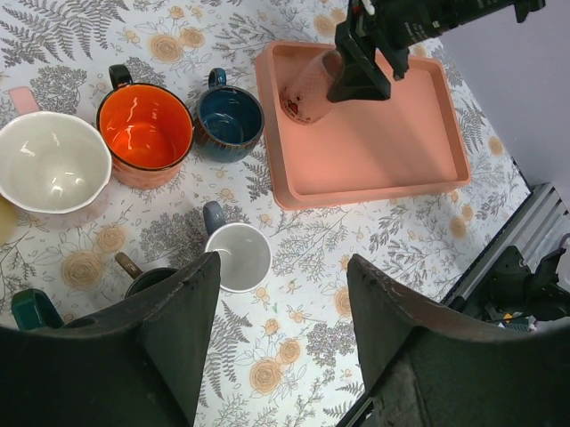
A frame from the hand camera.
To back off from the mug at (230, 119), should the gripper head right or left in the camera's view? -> Right.
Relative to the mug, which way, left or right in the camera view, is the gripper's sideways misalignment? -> Right.
